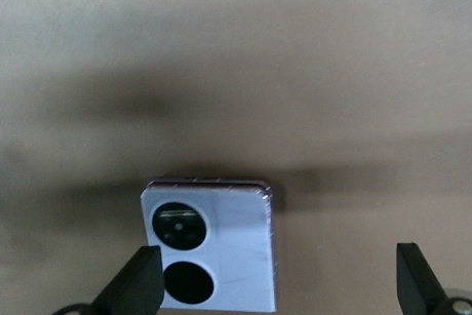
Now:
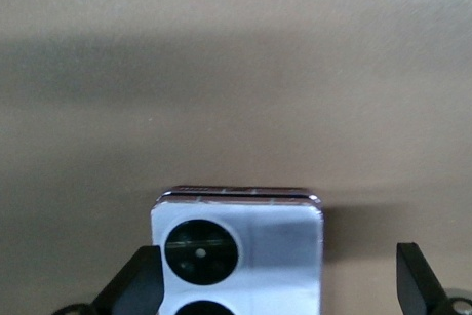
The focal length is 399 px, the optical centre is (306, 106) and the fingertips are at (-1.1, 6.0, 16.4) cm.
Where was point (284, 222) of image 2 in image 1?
[240, 204]
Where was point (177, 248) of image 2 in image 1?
[161, 223]
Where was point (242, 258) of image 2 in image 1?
[210, 230]
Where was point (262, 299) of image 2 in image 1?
[228, 260]
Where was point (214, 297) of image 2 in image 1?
[192, 259]
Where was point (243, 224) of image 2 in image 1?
[209, 205]
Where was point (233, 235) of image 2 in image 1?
[201, 213]
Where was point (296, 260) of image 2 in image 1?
[250, 232]
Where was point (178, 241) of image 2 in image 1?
[161, 218]
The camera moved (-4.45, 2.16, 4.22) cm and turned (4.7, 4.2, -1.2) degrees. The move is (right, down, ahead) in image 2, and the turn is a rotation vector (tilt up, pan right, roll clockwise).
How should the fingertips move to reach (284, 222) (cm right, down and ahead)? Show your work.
Match in image 1: (240, 204)
Lens distortion: small
Corrected for the turn = (240, 204) rotated by (-4.7, -4.2, 1.2) degrees = (205, 240)
Shift in x = 205 - 284 = -79 px
Pixels from centre = 205 - 306 = -101 px
Depth = (focal length * move right - pixels from centre * move ahead) / shift = (399 * (-4.45) - (-101) * 4.22) / (-79) = (-1775.55 - (-426.22)) / (-79) = -1349.33 / (-79) = 17.1 cm
Right of the camera = (x - centre x) * depth / focal length = (284 - 306) * 17.1 / 399 = -0.9 cm
Down from the camera = (y - centre y) * depth / focal length = (222 - 106) * 17.1 / 399 = 5.0 cm
Offset = (right, down, depth) - fingertips = (-0.9, 5.0, 17.1) - (-1.1, 6.0, 16.4) = (0.2, -1.0, 0.7) cm
Between the fingers? maybe
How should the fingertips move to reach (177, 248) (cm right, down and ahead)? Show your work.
Match in image 1: (161, 223)
Lens distortion: small
Corrected for the turn = (161, 223) rotated by (-4.7, -4.2, 1.2) degrees = (119, 260)
Shift in x = 119 - 177 = -58 px
Pixels from centre = 119 - 306 = -187 px
Depth = (focal length * move right - pixels from centre * move ahead) / shift = (399 * (-4.45) - (-187) * 4.22) / (-58) = (-1775.55 - (-789.14)) / (-58) = -986.41 / (-58) = 17.0 cm
Right of the camera = (x - centre x) * depth / focal length = (177 - 306) * 17.0 / 399 = -5.5 cm
Down from the camera = (y - centre y) * depth / focal length = (248 - 106) * 17.0 / 399 = 6.1 cm
Offset = (right, down, depth) - fingertips = (-5.5, 6.1, 17.0) - (-1.1, 6.0, 16.4) = (-4.4, 0.1, 0.6) cm
Between the fingers? maybe
